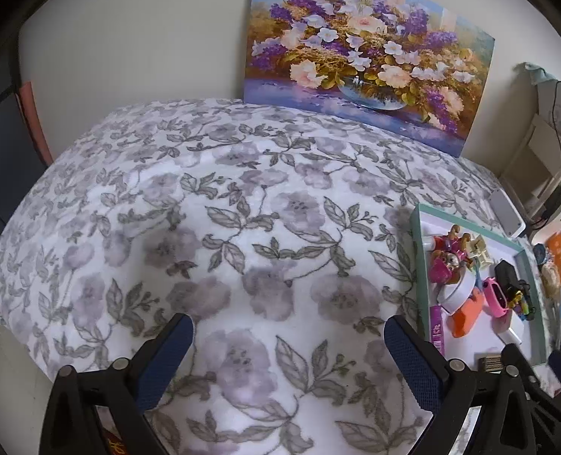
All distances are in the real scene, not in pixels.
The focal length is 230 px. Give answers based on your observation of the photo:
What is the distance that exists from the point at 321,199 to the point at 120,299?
0.945ft

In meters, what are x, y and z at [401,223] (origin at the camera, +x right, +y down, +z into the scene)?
(0.175, -0.008, 0.301)

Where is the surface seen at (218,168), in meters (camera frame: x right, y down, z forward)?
(-0.099, -0.095, 0.349)

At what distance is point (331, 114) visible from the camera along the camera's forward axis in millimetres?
510

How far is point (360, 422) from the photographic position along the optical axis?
14.3cm

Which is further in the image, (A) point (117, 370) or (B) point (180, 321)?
(B) point (180, 321)

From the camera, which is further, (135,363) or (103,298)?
(103,298)

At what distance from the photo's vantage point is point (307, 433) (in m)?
0.14

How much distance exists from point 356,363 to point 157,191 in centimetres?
34.4

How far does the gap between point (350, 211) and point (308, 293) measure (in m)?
0.14

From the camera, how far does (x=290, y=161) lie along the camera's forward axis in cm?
36.7

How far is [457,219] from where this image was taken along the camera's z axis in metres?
0.28

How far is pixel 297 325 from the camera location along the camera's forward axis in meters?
0.21

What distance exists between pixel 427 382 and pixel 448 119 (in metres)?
0.62

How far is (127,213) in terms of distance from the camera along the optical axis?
0.926ft

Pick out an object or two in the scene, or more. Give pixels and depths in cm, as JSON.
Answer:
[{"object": "tray", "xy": [421, 268], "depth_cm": 23.1}]

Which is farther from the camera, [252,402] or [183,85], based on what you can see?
[183,85]

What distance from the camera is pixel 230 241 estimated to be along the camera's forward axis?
0.863ft
